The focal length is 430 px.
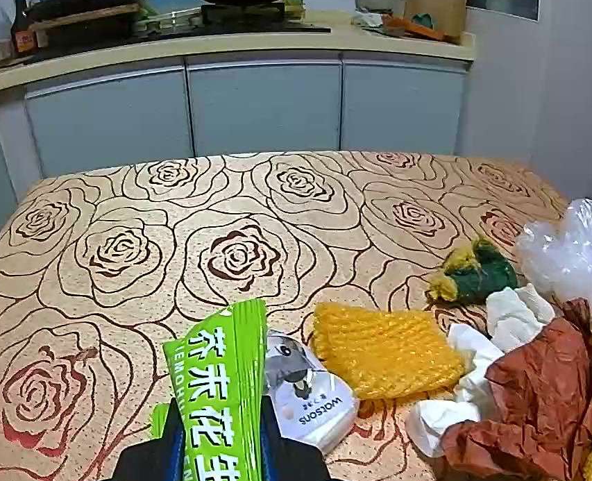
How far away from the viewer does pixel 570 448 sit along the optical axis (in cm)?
14.6

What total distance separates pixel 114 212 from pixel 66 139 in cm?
62.7

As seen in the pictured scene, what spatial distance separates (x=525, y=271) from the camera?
0.960 ft

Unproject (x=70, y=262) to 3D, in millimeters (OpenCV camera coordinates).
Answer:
(-180, 14, 310)

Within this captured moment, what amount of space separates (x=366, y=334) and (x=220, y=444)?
5.95 inches

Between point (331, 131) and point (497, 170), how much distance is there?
587mm

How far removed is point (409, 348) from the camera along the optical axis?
0.753 ft

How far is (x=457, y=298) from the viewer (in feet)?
0.931

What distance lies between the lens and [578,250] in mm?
265

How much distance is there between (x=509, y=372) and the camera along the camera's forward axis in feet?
0.567

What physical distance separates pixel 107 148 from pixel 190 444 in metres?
0.949

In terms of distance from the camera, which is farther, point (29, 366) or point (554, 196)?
point (554, 196)

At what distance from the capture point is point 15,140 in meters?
0.819

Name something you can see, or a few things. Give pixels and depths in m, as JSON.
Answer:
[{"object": "rose-patterned table", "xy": [105, 277], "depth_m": 0.295}, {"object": "green snack wrapper", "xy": [220, 395], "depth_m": 0.100}]

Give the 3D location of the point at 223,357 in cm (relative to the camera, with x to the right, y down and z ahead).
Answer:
(-1.9, 3.1, 10.8)

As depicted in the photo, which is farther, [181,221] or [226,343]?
[181,221]

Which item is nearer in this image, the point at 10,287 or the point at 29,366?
the point at 29,366

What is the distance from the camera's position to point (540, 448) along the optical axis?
14.8cm
